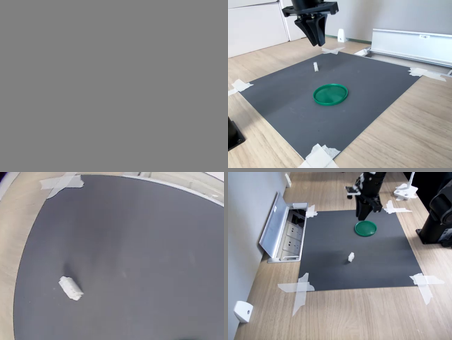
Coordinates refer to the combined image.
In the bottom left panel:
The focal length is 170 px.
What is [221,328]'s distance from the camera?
156mm

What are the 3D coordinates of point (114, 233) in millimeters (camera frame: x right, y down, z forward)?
(2, -27, 203)

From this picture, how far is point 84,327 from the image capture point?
0.584ft

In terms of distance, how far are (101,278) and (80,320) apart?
0.056 m

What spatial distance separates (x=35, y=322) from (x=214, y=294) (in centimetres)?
23.9

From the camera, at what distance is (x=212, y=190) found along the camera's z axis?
0.244m

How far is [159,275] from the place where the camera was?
18.4 cm

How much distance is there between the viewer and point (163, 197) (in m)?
0.211

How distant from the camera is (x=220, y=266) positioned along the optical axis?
178mm

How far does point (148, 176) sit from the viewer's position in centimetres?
25.0

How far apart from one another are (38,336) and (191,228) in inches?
10.10

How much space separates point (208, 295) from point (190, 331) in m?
0.048

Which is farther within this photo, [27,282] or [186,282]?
[27,282]

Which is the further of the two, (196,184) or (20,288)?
(196,184)

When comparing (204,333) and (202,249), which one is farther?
(202,249)

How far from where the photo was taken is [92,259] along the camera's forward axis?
0.197m

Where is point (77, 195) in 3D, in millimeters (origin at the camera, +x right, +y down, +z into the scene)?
(-57, -92, 228)
